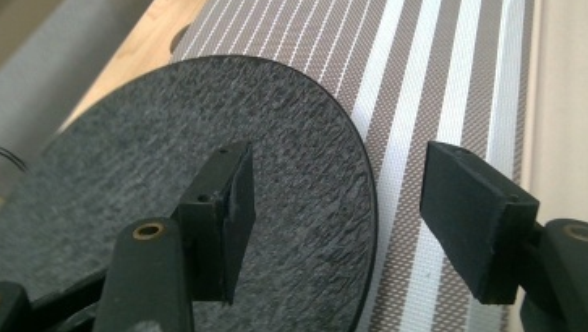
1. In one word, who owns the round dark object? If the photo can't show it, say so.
Unknown
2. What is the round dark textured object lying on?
A striped mat
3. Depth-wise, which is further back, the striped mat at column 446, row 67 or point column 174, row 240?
striped mat at column 446, row 67
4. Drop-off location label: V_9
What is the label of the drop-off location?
V_9
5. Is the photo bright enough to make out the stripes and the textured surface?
Yes, the lighting is good enough to see both clearly.
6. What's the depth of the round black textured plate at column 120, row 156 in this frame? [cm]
20.9
